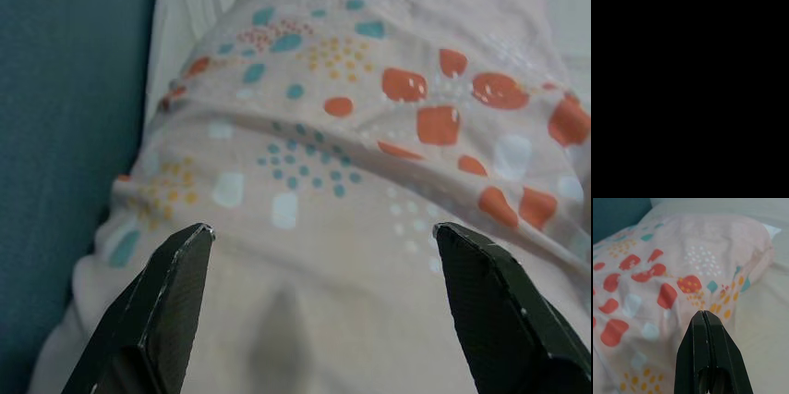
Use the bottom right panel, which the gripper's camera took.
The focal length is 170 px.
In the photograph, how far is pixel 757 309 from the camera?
0.286m

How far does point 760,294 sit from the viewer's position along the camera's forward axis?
0.304 meters

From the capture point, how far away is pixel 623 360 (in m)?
0.171

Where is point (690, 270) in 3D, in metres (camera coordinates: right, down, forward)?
(-0.001, -0.035, 0.225)

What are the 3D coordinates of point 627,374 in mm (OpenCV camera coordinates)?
(-65, 79, 168)

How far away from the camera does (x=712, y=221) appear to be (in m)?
0.313

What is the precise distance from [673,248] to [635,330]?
139 mm

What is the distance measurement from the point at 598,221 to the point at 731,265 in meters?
0.429

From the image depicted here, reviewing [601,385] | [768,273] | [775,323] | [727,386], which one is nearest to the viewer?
[727,386]

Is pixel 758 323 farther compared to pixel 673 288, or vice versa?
pixel 758 323

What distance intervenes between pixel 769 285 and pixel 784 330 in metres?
0.091

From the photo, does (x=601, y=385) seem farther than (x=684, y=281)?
No

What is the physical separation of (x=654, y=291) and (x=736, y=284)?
133 mm

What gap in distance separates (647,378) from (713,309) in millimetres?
114

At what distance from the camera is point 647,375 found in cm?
17.5

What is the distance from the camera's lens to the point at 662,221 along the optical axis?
13.36 inches

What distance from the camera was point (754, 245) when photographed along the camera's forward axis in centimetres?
29.5

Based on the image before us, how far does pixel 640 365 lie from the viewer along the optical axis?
17.4 centimetres

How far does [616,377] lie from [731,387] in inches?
5.65

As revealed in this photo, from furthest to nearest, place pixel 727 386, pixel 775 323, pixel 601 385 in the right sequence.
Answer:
pixel 775 323 > pixel 601 385 > pixel 727 386

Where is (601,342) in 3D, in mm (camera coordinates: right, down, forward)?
(-94, 49, 173)

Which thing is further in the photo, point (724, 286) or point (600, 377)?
point (724, 286)

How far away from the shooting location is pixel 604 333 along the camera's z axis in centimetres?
17.7
